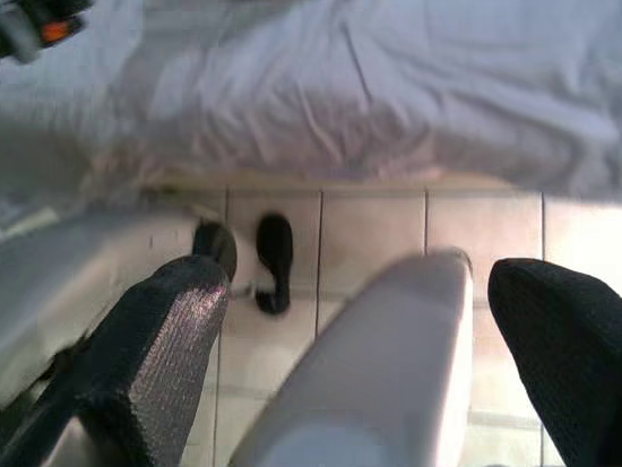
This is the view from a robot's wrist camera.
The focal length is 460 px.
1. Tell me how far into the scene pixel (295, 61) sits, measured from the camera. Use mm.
368
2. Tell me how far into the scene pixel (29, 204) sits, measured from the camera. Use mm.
593
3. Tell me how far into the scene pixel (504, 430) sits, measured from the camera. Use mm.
723
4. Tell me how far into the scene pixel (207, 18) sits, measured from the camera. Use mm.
391
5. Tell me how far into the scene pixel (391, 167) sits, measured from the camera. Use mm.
433
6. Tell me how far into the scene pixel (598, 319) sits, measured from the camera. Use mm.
70
